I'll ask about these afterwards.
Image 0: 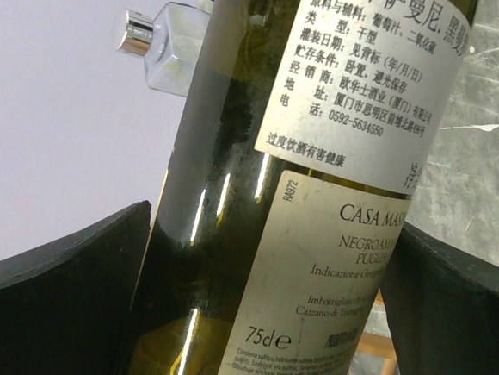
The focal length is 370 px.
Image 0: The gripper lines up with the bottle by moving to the right.
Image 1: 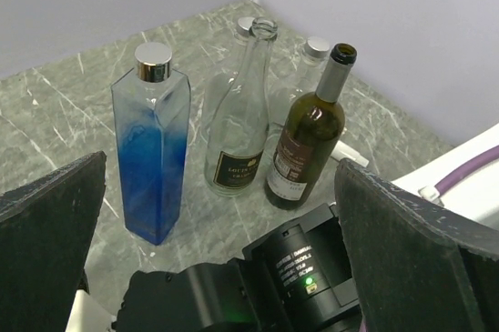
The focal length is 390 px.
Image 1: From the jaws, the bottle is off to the left as seen in the photo.
